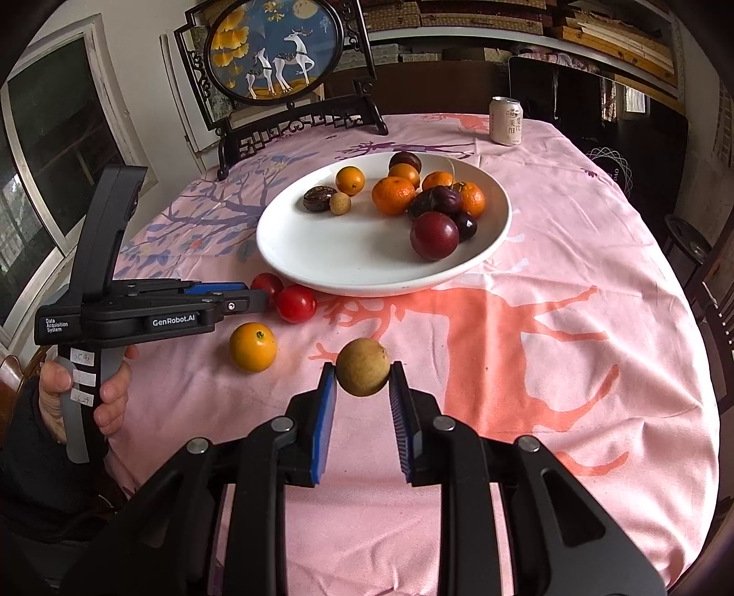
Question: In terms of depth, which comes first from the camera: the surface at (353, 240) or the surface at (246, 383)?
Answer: Going with the surface at (246, 383).

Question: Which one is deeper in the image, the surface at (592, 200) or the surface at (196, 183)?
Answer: The farther one is the surface at (196, 183).

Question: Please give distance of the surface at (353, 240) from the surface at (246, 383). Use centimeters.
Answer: Just about 16.4cm.

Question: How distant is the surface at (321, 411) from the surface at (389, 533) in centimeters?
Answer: Straight line: 9.0cm.

